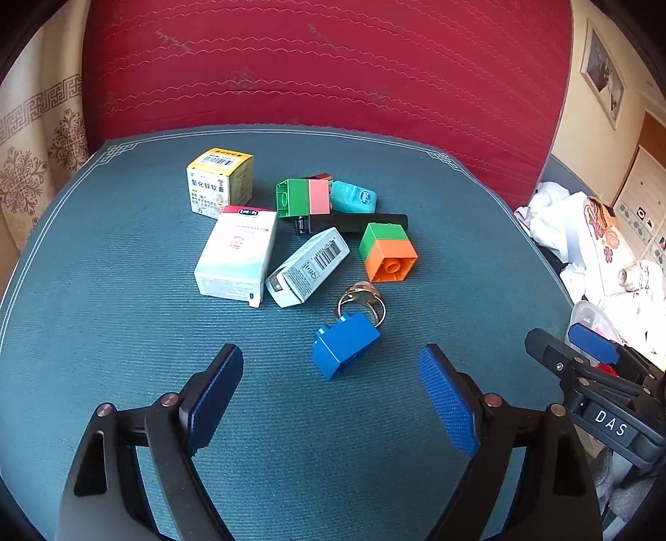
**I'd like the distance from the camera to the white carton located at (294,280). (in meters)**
0.159 meters

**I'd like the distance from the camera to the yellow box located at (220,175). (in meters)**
0.177 meters

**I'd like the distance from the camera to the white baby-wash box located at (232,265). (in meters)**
0.156 meters

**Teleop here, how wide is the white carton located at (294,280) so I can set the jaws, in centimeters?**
2.7 centimeters

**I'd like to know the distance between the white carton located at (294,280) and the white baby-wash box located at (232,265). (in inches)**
1.6 inches

